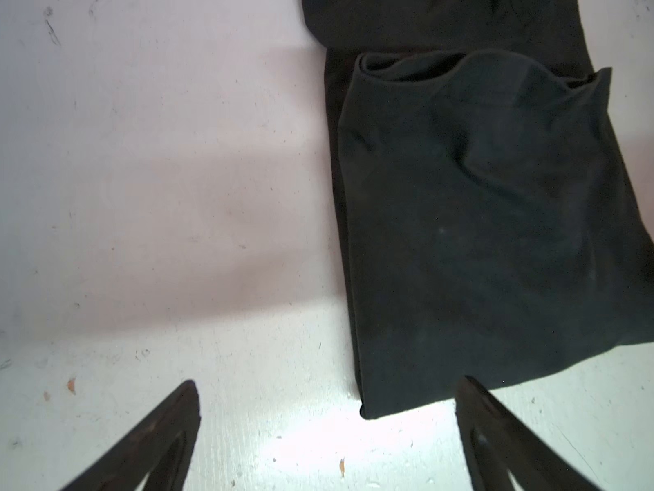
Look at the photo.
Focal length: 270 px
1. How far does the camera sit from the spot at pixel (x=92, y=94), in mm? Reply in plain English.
Looking through the camera, the spot at pixel (x=92, y=94) is about 166 mm away.
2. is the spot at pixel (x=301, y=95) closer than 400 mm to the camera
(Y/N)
Y
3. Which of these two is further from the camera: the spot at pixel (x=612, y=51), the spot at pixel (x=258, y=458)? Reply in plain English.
Depth comparison of the spot at pixel (x=612, y=51) and the spot at pixel (x=258, y=458): the farther is the spot at pixel (x=612, y=51).
